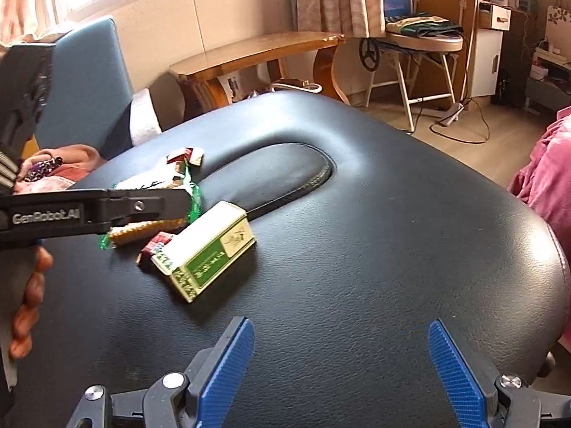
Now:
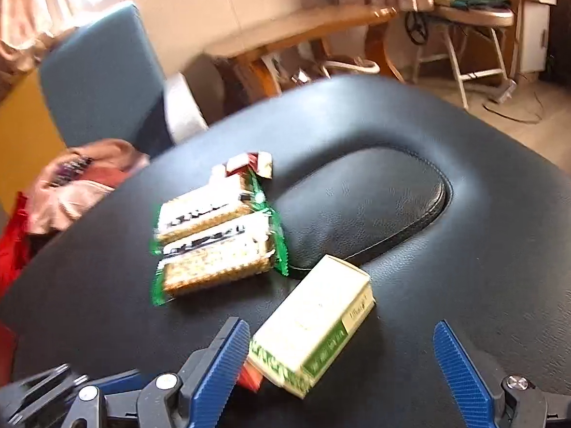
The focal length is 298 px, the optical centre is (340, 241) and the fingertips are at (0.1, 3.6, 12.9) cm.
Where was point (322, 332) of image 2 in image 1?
[204, 245]
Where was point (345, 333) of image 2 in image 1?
[226, 256]
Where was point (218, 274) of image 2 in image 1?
[146, 226]
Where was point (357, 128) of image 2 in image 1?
[276, 129]
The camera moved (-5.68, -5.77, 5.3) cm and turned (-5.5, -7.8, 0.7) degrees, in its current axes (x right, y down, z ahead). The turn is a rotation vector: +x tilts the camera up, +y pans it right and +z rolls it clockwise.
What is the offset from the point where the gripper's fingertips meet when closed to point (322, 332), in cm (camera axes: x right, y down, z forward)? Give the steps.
Match in image 1: (204, 245)
Lens distortion: small
Without the rotation = (204, 245) rotated by (5.5, 7.8, -0.7) degrees = (250, 218)
Disparity in y = 218 − 332 = -114 px
Pixels from centre = 218 − 241 = -23 px
Depth = (focal length × move down − pixels from centre × move ahead) ÷ disparity = (298 × (-5.77) − (-23) × 5.3) ÷ (-114) = (-1719.46 − (-121.9)) ÷ (-114) = -1597.56 ÷ (-114) = 14.0 cm
Right of the camera = (x − centre x) × depth ÷ focal length = (322 − 340) × 14.0 ÷ 298 = -0.8 cm
Down from the camera = (y − centre y) × depth ÷ focal length = (332 − 241) × 14.0 ÷ 298 = 4.3 cm
From the fingertips = (right, down, depth) − fingertips = (-0.8, 4.3, 14.0) − (0.1, 3.6, 12.9) = (-0.9, 0.7, 1.1) cm
Between the fingers? maybe
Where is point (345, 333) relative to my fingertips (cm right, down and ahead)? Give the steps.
Match in image 1: (226, 256)
Lens distortion: small
Without the rotation = (226, 256) rotated by (5.5, 7.8, -0.7) degrees = (271, 228)
Disparity in y = 228 − 333 = -105 px
Pixels from centre = 228 − 241 = -13 px
Depth = (focal length × move down − pixels from centre × move ahead) ÷ disparity = (298 × (-5.77) − (-13) × 5.3) ÷ (-105) = (-1719.46 − (-68.9)) ÷ (-105) = -1650.56 ÷ (-105) = 15.7 cm
Right of the camera ≈ 0.3 cm
Down from the camera ≈ 5.0 cm
From the fingertips = (right, down, depth) − fingertips = (0.3, 5.0, 15.7) − (0.1, 3.6, 12.9) = (0.2, 1.4, 2.8) cm
Between the fingers? no
